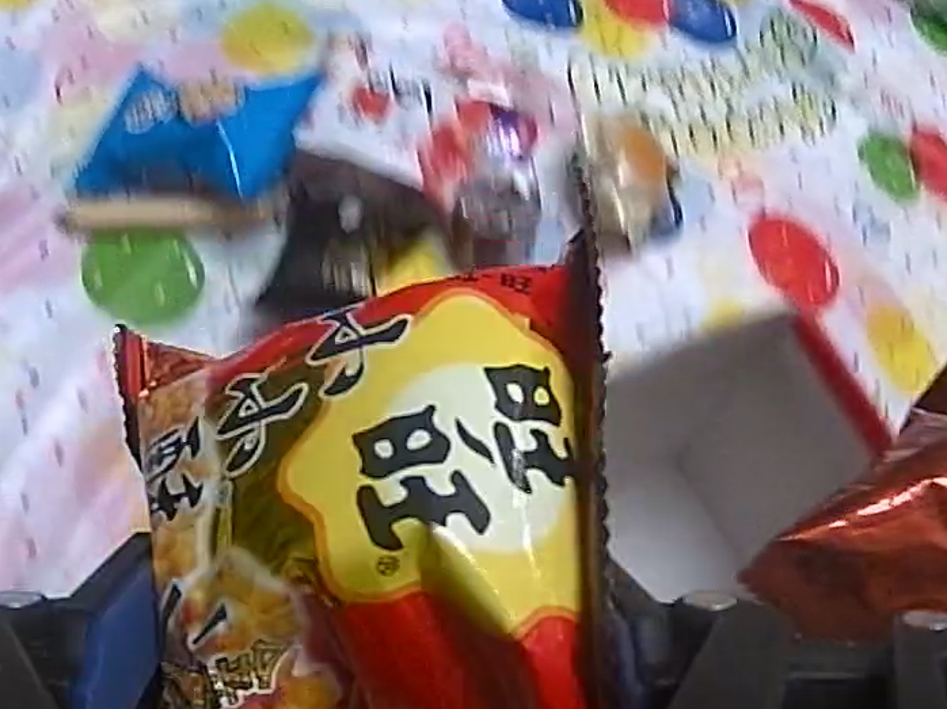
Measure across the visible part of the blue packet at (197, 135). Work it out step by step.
Real size ~ 4.5 cm
Opposite edges: (196, 193), (198, 81)
Size in the image = sqrt((198 - 196)**2 + (193 - 81)**2) = 112 px
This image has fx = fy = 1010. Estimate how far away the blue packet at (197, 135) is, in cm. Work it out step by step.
Depth = focal length * real size / size in the image = 1010 * 4.5 / 112 = 40.6 cm
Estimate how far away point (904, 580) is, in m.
0.165
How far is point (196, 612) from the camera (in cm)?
13.3
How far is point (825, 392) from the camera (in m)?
0.275
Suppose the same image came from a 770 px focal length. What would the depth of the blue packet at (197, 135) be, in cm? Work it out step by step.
Depth = focal length * real size / size in the image = 770 * 4.5 / 112 = 30.9 cm
